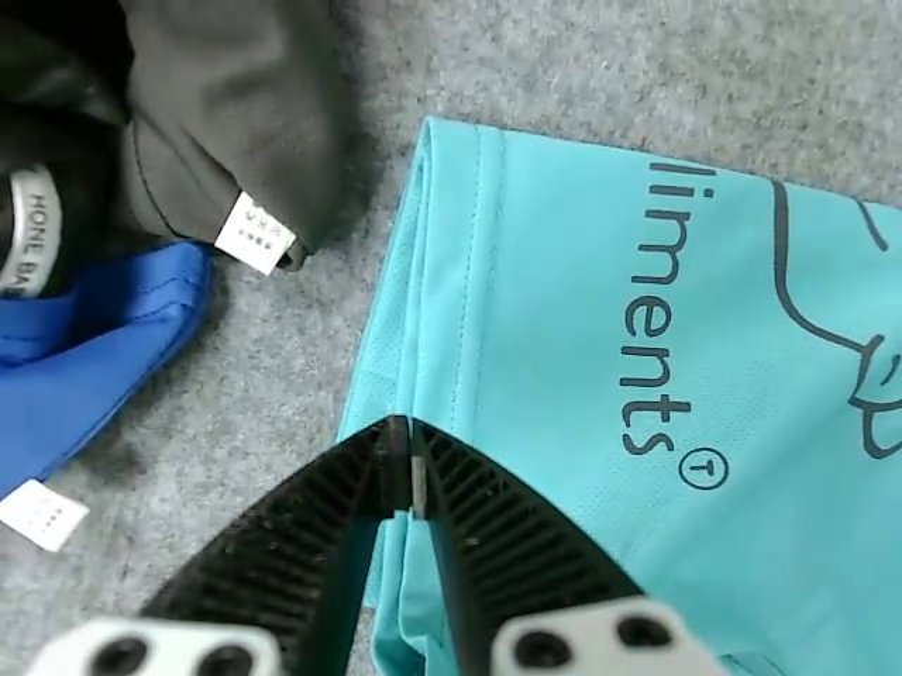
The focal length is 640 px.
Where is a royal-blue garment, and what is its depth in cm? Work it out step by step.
Position in the image: (79, 351)
Edges: (28, 300), (127, 398)
Size in pixels = √((127 − 28)² + (398 − 300)²) = 139 px
Actual size ≈ 3.1 cm
Depth = focal length × actual size / size in pixels = 640 × 3.1 / 139 = 14.3 cm
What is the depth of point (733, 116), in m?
0.176
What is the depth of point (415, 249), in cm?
16.9
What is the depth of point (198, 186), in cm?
15.0
